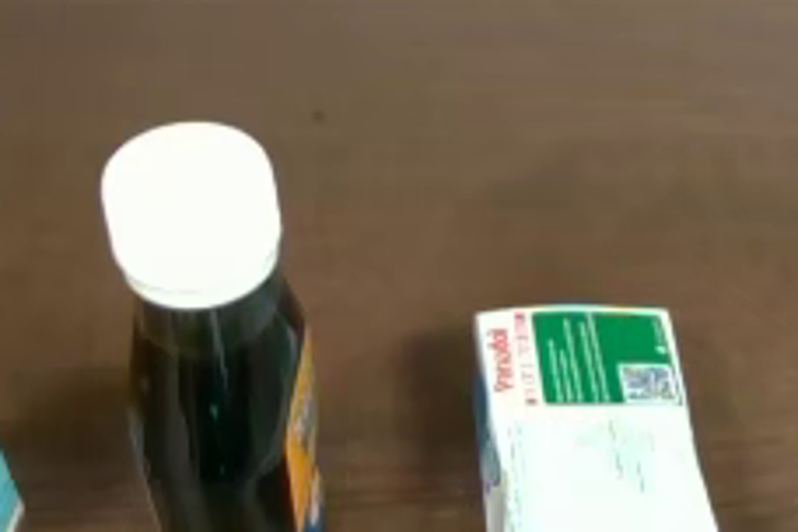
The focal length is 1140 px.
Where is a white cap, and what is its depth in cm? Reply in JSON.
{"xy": [190, 197], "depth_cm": 19.6}
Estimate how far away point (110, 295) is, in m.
0.34
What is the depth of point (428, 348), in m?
0.33
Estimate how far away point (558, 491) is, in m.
0.25
